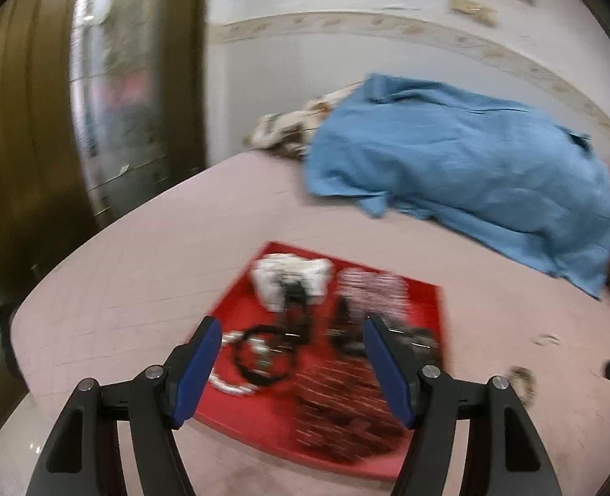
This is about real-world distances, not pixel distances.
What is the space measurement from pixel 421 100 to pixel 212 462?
36.04 inches

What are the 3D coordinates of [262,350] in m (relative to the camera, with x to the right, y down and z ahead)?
(-0.034, 0.085, 0.197)

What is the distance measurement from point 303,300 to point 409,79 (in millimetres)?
811

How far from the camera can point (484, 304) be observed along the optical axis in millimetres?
317

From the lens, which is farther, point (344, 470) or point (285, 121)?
point (285, 121)

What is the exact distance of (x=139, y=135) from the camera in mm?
699

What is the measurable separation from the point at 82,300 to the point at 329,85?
37.80 inches

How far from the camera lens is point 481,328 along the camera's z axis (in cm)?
28.0

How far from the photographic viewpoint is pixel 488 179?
0.45 metres

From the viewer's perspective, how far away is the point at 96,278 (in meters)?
0.28

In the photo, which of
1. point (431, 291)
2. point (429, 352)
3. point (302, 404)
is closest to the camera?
point (302, 404)

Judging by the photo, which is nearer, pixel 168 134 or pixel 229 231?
pixel 229 231

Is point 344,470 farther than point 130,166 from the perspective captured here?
No

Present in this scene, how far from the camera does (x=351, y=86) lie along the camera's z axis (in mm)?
732

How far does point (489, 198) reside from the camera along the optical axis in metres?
0.47

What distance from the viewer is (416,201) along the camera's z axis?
55.4 centimetres

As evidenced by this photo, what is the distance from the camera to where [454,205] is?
1.692 ft

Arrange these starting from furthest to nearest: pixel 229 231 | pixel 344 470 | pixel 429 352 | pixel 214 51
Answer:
pixel 214 51 > pixel 229 231 > pixel 429 352 > pixel 344 470

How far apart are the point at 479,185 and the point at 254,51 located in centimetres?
95.9

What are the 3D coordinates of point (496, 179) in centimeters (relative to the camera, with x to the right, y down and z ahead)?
(43.9, -15.7, 44.5)

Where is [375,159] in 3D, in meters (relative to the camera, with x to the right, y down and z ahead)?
(0.162, -0.203, 0.543)

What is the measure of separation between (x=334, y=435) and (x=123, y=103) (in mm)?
976

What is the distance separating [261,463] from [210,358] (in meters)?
0.13
